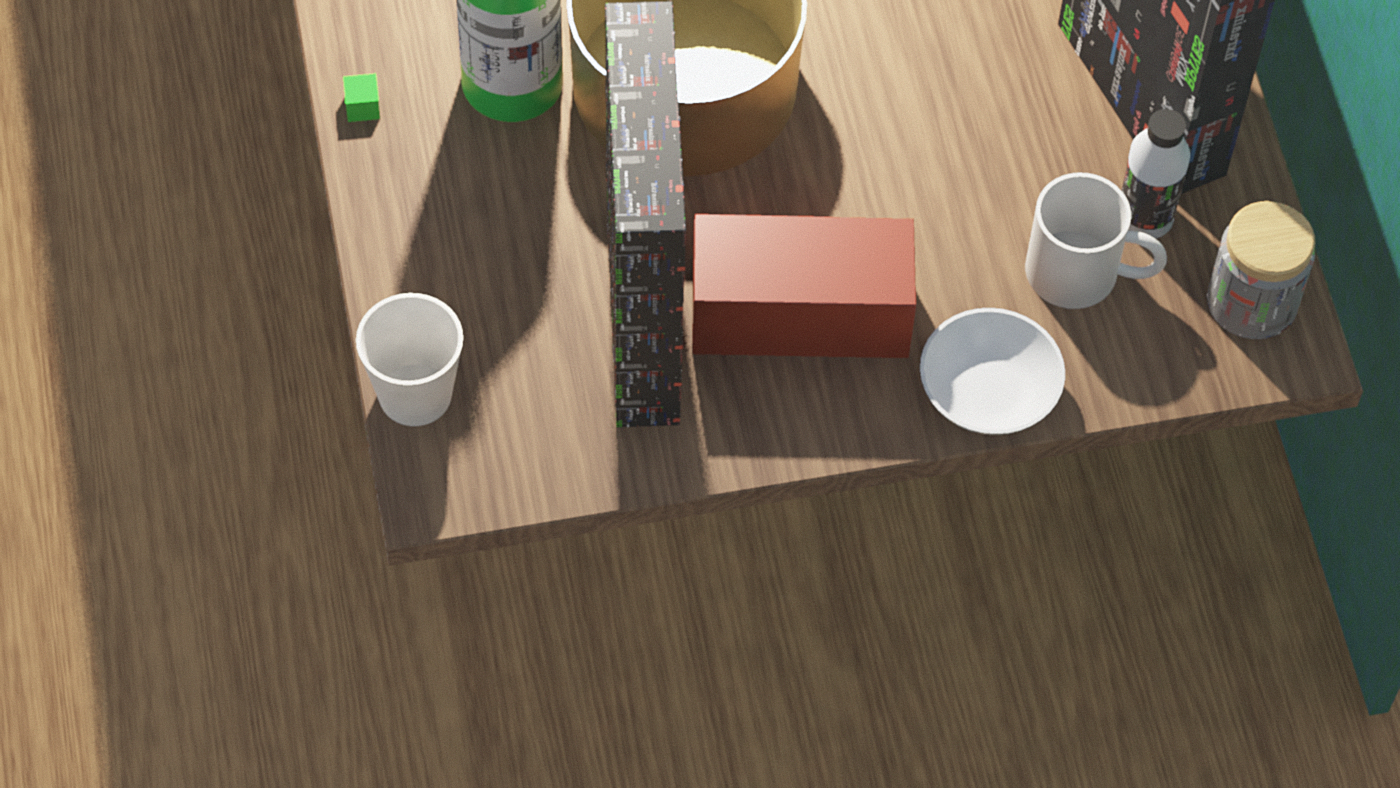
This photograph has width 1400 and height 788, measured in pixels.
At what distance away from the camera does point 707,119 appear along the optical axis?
9.384 ft

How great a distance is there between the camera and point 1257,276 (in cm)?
278.5

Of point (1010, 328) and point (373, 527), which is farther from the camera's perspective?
point (373, 527)

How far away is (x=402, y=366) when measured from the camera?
2.832 meters

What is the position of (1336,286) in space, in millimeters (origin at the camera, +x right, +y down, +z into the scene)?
(614, -104, 3328)

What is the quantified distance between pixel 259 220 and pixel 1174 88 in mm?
1230

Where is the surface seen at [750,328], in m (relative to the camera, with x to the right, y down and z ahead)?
(0.041, -0.053, 2.811)

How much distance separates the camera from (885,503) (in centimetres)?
355.5

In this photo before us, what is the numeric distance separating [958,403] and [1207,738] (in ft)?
2.463

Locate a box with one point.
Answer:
[803,286]

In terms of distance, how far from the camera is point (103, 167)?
374.0cm

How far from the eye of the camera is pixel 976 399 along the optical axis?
9.279ft

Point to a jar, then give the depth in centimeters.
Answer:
(1261, 270), 277.8 centimeters

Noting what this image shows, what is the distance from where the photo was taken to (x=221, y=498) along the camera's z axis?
3.542m

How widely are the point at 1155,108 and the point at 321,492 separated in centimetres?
106.9

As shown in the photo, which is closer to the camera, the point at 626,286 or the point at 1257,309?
the point at 626,286

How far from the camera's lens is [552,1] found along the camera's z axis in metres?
2.844

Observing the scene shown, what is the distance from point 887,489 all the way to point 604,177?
74.3cm

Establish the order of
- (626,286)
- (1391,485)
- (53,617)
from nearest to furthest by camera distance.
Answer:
(626,286) < (1391,485) < (53,617)
